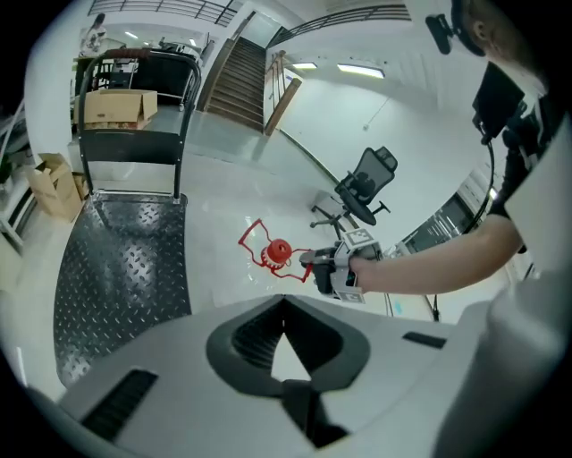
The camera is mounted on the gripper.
* **real distance the office chair located at (366, 183) to the jug located at (278, 253):** 1.7 meters
* **real distance the spot at pixel (344, 189) to the spot at pixel (337, 266):** 1.3 meters
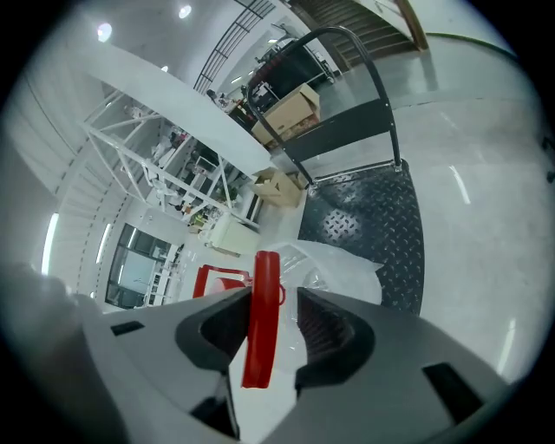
* **real distance the spot at pixel (186, 142) to the spot at pixel (381, 251):** 1.5 meters
* **real distance the spot at pixel (179, 213) to the spot at pixel (275, 181):** 5.6 meters
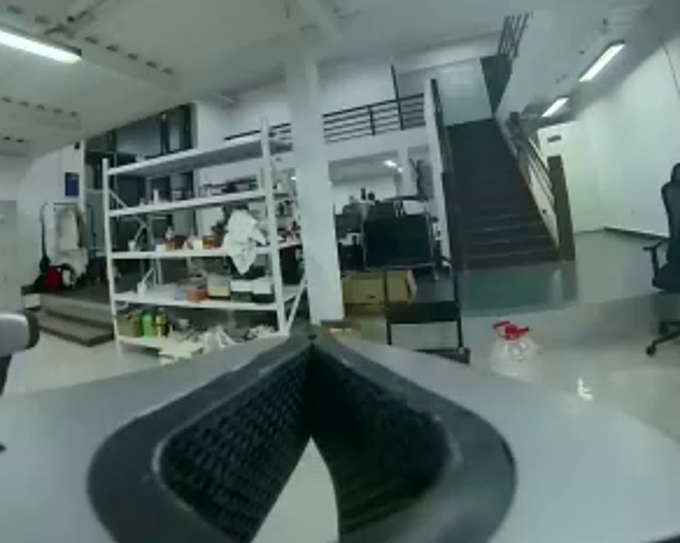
* **real distance the cart located at (422, 318) to the jug located at (513, 339):** 0.8 meters
* **real distance the spot at pixel (101, 257) to the spot at pixel (196, 318):** 3.9 meters
